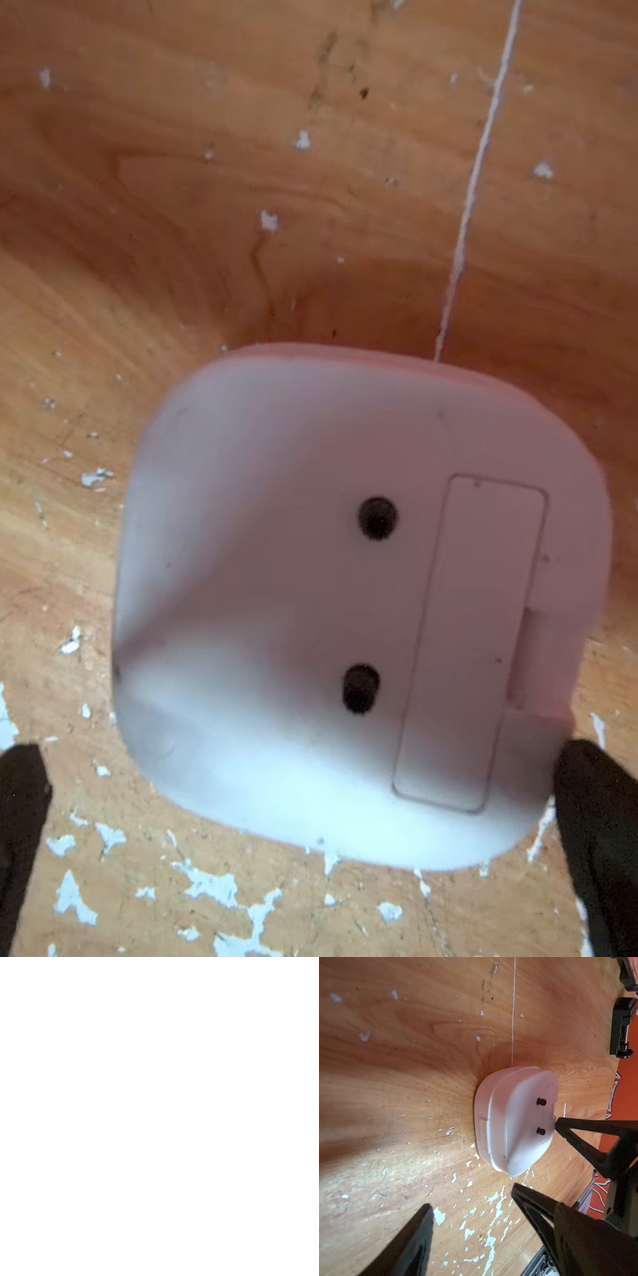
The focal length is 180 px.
The gripper tips — how far from the alarm at (513, 1122)?
~0.073m.
